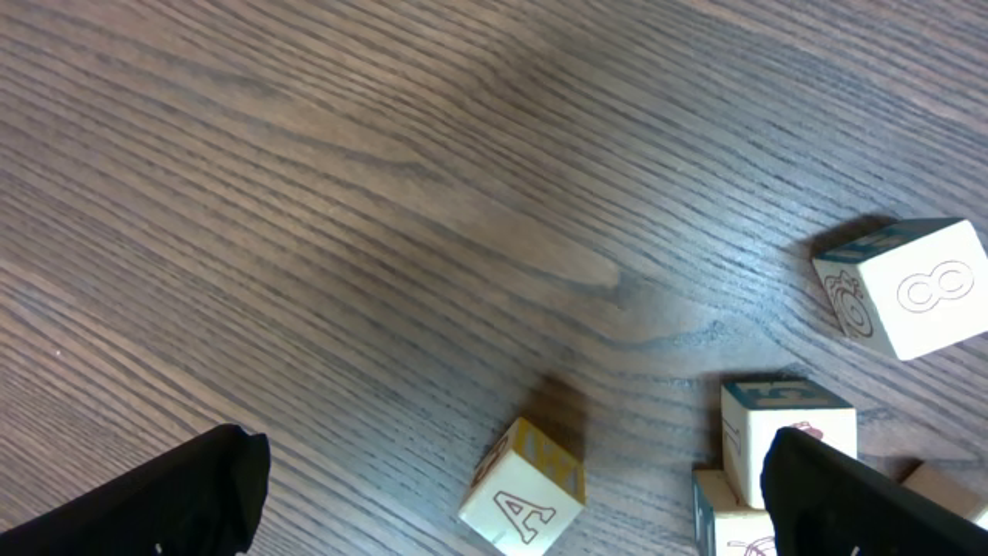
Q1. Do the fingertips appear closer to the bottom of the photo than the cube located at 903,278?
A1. Yes.

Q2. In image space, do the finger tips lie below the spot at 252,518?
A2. No.

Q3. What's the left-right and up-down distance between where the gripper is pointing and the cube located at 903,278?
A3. Right 11.3 centimeters, up 1.2 centimeters.

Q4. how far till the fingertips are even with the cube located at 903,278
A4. About 5.3 centimeters.

